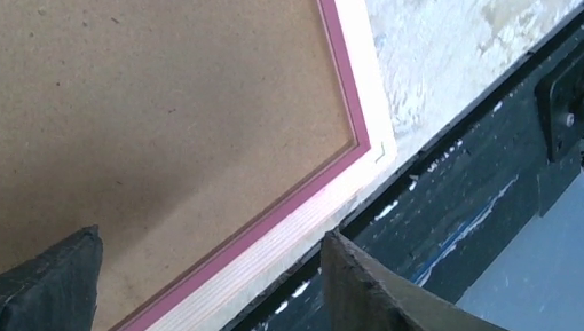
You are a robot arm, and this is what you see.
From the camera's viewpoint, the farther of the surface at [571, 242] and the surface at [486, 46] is the surface at [571, 242].
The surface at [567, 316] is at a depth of 0.510 metres.
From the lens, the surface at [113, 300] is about 0.167 metres away.
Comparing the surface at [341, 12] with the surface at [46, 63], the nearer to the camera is the surface at [46, 63].
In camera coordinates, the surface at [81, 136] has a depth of 0.145 metres.
